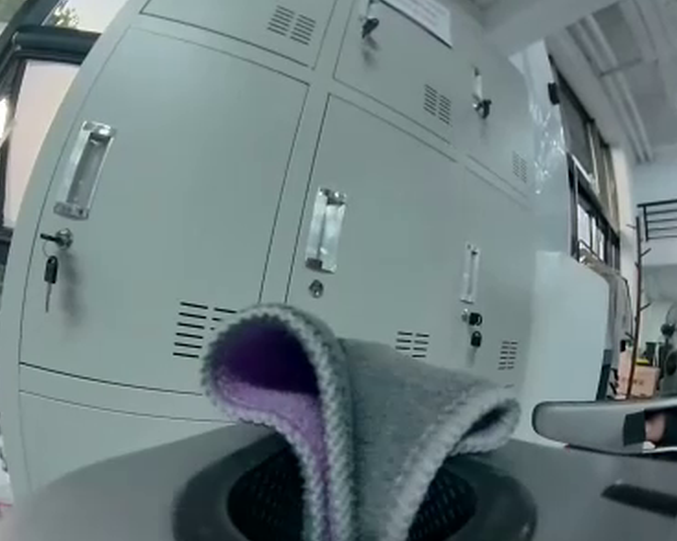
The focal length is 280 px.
Euclidean distance the surface at (438, 67) to the surface at (118, 311) = 670 millimetres
point-to-point distance the surface at (96, 387)–the surface at (298, 21) = 556 millimetres
farther item, the surface at (298, 21) vs the surface at (438, 67) = The surface at (438, 67)
